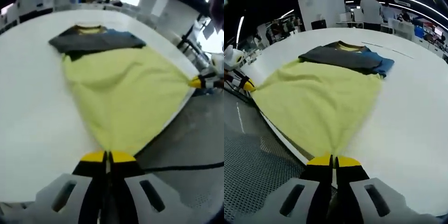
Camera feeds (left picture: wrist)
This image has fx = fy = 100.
How much greater is the camera distance to the spot at pixel <120, 33> than to the shared garment located at <124, 93> in millimetres? 130
What distance separates the spot at pixel <180, 69> from the camera in millimetres? 362
Can you tell how far the spot at pixel <77, 90> is from the camera in millimetres? 155
The spot at pixel <128, 39> is less than 100 millimeters from camera, true? Nope.
